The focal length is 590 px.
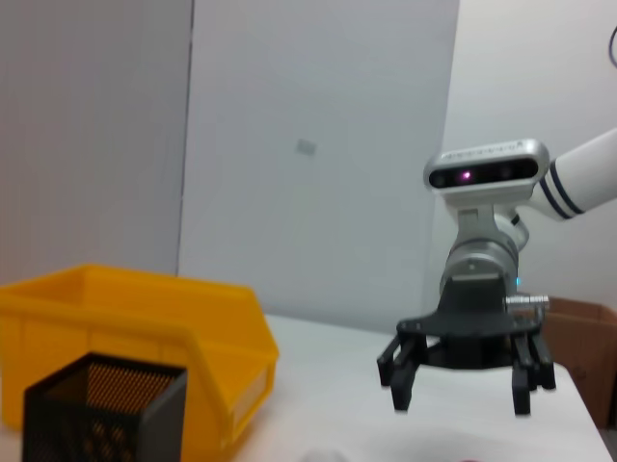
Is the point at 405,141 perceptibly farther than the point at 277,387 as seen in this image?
Yes

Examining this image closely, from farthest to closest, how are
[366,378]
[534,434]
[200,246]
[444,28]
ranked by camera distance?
[200,246], [444,28], [366,378], [534,434]

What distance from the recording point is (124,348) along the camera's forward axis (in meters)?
0.460

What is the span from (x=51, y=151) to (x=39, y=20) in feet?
0.441

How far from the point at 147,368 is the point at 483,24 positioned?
2124mm

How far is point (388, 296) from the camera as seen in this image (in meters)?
0.896

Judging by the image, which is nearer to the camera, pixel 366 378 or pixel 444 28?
pixel 366 378

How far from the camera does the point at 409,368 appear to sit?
40.6 centimetres

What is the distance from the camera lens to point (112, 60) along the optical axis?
735 millimetres

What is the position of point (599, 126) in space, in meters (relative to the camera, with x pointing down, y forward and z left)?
(-0.381, 2.101, -1.053)

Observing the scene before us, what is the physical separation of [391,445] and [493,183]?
0.260 meters

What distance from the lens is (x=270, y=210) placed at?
924 mm

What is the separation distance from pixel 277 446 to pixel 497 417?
244 mm

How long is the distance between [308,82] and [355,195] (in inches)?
7.32

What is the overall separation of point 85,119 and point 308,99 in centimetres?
33.6

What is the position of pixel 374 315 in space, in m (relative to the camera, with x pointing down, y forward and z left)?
(0.126, 0.903, -0.112)

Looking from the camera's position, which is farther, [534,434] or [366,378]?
[366,378]

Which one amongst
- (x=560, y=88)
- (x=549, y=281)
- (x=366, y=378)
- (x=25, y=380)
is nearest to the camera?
(x=25, y=380)

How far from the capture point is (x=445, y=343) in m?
0.399

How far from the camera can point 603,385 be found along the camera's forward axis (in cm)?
235.4

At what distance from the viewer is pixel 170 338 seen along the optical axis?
1.462ft

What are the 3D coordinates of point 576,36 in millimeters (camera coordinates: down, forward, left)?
(-700, 2092, -971)

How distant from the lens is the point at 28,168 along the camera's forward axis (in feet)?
2.013
